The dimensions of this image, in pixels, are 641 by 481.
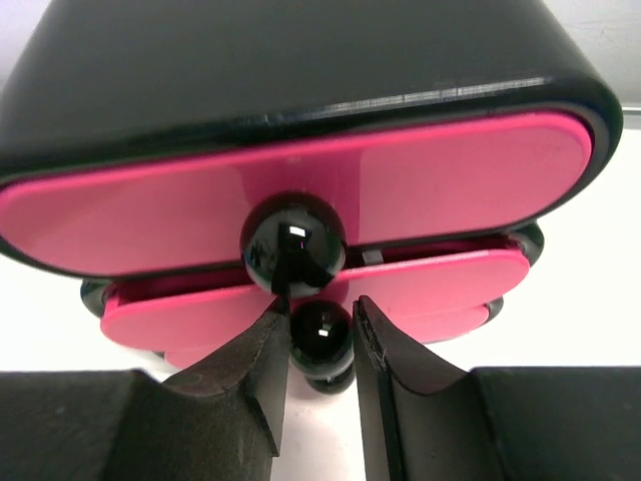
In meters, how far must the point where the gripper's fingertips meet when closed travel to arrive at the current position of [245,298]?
0.03

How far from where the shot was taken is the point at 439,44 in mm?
110

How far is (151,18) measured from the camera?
0.430 ft

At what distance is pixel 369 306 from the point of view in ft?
0.42

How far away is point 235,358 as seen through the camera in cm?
8.8

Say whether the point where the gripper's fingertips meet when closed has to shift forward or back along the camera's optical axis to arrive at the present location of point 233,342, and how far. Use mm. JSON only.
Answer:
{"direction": "back", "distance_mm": 50}

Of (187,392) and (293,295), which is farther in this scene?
(293,295)

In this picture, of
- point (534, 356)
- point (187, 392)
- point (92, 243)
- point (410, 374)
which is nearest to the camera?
point (187, 392)

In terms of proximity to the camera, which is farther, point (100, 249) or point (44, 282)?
point (44, 282)

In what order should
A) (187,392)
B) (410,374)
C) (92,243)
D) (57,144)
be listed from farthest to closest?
(92,243), (57,144), (410,374), (187,392)

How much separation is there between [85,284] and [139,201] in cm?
6.9

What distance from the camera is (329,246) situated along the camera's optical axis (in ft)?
0.35

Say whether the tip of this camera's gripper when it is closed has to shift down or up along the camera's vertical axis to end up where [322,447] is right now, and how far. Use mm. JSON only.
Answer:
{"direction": "down", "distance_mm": 91}

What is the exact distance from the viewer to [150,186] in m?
0.11

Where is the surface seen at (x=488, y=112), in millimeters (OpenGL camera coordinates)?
(42, 33, -101)

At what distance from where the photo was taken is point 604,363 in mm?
229

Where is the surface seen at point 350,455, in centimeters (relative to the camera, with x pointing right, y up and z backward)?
(1.4, -11.7, -21.6)

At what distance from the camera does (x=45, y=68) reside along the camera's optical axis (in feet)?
0.39

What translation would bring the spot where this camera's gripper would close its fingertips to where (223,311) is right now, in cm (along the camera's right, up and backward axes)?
(-3.9, -0.4, -1.1)

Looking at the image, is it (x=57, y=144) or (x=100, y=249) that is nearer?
(x=57, y=144)

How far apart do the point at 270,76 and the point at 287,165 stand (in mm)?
25

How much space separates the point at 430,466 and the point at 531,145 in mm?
92

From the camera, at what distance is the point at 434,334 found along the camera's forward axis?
223mm

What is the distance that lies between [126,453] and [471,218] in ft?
0.41

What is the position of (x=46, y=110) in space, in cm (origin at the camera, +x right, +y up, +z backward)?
(-7.7, 3.6, -10.7)

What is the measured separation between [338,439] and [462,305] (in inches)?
4.21

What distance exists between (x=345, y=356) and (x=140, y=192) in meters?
0.09
